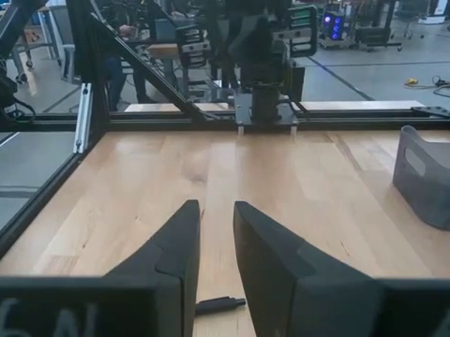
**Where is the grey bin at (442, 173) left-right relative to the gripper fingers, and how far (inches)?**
10.6 to the right

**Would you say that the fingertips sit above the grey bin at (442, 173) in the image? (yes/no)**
No

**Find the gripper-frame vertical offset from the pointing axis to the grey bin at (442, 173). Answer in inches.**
2.7 down

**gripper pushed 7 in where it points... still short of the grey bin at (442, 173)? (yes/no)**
Yes

